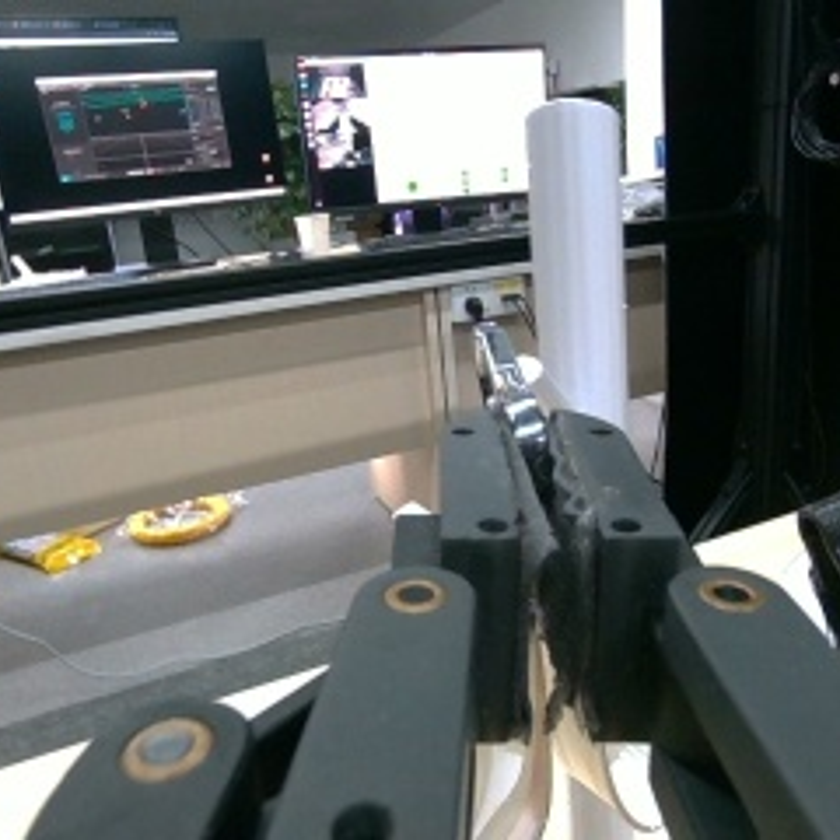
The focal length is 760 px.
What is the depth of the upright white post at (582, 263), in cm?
17.3
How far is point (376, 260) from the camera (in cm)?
149.7
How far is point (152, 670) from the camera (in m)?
1.550
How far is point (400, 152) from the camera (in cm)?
199.5
